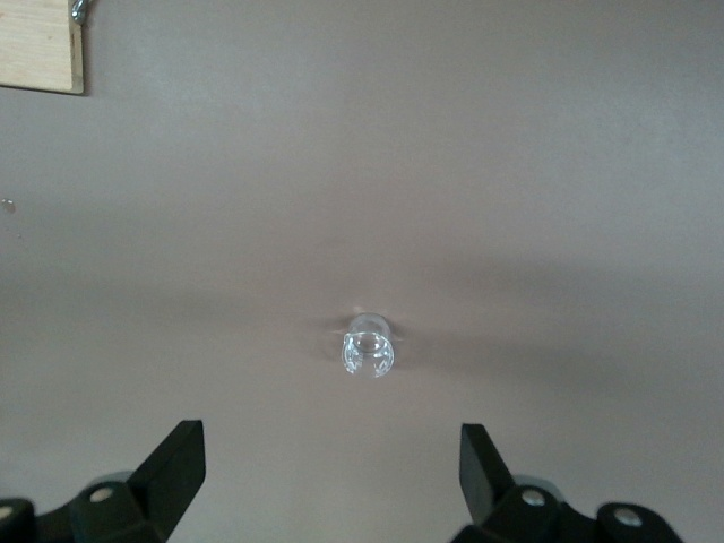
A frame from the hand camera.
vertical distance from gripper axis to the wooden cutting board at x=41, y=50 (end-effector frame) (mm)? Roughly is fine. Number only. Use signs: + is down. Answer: -233
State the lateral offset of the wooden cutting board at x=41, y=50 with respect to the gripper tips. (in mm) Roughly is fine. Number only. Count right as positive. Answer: -279
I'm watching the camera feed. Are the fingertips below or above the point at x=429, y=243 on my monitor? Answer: below
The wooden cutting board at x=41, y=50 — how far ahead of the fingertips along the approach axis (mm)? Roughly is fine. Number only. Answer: 261
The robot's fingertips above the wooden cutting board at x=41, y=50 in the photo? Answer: no
